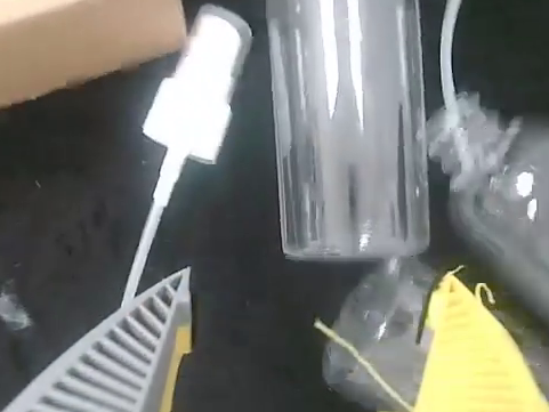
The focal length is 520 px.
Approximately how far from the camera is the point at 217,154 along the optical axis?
6.89 inches

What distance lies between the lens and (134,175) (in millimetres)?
173

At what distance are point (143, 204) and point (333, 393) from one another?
0.089 m

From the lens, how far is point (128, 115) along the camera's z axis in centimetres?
17.3

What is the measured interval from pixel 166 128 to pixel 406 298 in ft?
0.313

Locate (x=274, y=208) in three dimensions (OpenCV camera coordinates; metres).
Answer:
(0.000, 0.001, 0.175)

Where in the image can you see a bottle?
(347,95)

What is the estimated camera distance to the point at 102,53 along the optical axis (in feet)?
0.503

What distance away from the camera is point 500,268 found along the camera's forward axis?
175 millimetres

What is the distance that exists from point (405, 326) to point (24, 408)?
0.119 meters

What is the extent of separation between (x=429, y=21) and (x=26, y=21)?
0.417ft

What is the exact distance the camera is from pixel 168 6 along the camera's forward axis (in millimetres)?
140

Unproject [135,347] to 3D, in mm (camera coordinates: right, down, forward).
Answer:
(-27, 28, 101)

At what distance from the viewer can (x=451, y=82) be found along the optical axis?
178mm

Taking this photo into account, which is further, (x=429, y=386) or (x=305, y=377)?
(x=305, y=377)

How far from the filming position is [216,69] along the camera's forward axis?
0.554 feet

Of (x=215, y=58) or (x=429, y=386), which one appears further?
(x=215, y=58)
